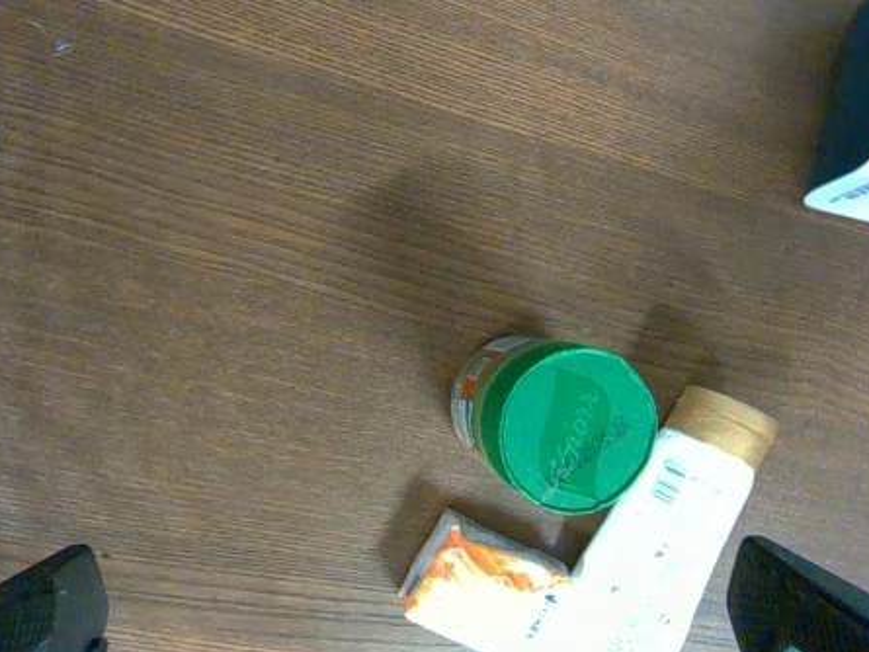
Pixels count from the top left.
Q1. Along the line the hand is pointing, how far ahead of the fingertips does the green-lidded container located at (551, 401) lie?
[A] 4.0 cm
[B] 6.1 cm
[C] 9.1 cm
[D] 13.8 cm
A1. D

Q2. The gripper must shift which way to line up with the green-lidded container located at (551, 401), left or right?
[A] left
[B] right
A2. B

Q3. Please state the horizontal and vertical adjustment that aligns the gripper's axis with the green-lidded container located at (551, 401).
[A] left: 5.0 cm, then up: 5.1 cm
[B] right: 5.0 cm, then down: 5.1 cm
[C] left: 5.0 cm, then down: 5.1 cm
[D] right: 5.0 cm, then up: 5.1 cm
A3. B

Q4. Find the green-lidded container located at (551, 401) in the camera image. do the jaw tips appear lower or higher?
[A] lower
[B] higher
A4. A

